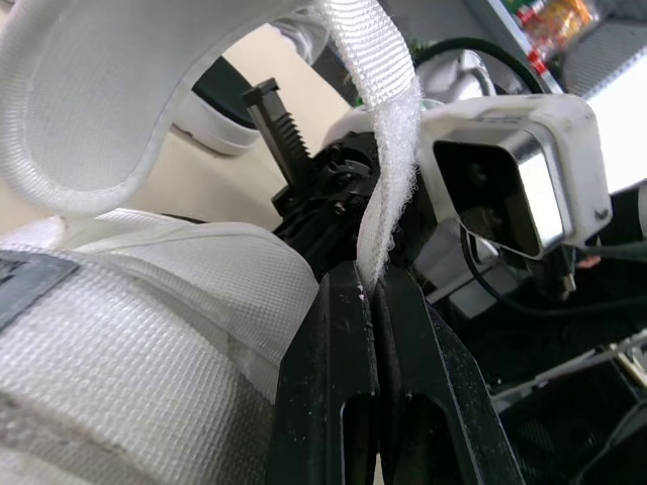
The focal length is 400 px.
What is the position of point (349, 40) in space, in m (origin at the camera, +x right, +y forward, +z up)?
(0.004, 0.067, 0.034)

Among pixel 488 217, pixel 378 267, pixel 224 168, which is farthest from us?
pixel 224 168

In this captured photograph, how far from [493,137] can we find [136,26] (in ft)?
0.303

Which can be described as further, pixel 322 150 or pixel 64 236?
pixel 322 150

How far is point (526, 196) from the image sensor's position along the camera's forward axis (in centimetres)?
10.9

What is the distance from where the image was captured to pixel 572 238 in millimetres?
117

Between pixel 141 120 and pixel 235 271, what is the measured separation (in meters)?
0.046

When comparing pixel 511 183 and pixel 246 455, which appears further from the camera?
pixel 511 183

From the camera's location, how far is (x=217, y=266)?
96 millimetres

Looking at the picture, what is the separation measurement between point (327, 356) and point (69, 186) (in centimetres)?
7.6

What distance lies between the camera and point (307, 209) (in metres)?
0.152

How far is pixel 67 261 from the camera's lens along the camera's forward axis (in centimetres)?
6.6

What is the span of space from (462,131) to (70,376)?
11.6 centimetres

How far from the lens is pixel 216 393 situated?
68mm

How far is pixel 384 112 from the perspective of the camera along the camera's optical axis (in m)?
0.071

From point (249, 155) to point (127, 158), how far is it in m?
0.193

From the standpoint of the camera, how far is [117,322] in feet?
0.206

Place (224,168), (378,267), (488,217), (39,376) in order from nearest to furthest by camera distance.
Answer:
(39,376)
(378,267)
(488,217)
(224,168)

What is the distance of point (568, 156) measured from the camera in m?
0.105

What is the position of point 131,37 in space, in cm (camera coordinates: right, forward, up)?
(-4.1, 8.4, 4.3)

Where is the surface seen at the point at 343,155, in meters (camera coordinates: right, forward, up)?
(0.007, 0.158, 0.034)

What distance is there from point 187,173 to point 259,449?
193 millimetres
